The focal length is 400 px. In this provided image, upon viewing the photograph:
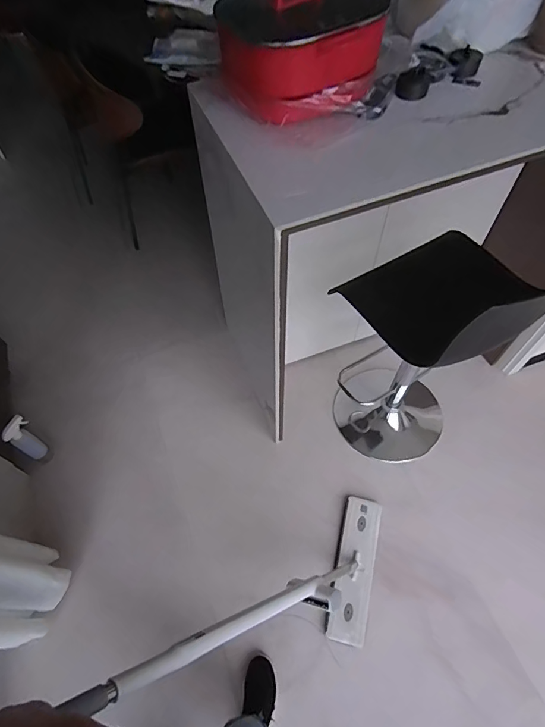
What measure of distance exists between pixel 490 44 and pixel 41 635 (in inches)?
74.11

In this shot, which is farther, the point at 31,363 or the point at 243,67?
the point at 31,363

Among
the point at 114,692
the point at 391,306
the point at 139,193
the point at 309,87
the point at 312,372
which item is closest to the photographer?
the point at 114,692

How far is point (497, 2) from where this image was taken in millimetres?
918

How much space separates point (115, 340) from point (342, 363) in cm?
91.6

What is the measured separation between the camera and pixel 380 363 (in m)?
1.35

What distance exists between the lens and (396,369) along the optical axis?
1.32 metres

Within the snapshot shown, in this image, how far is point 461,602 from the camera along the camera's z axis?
3.953ft

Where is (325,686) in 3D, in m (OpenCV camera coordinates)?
(0.147, 0.920, 1.047)

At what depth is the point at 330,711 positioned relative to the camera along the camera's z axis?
1028 millimetres

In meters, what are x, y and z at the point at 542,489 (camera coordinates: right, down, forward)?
(0.856, 0.419, 1.313)

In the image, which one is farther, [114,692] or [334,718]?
[334,718]

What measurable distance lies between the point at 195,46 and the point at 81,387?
120.3cm

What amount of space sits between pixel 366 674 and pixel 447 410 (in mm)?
968

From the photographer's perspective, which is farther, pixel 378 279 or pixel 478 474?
pixel 478 474

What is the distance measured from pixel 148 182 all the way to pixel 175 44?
2.114ft

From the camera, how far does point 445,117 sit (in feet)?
2.94

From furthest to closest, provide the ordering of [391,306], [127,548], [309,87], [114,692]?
1. [127,548]
2. [391,306]
3. [309,87]
4. [114,692]

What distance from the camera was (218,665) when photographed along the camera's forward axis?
3.365ft

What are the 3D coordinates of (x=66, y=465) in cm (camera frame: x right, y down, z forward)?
(-76.7, 38.8, 138.5)

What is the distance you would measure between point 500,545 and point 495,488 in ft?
0.60

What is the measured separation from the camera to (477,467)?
1.39 m

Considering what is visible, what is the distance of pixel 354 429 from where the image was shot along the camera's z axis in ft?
5.18
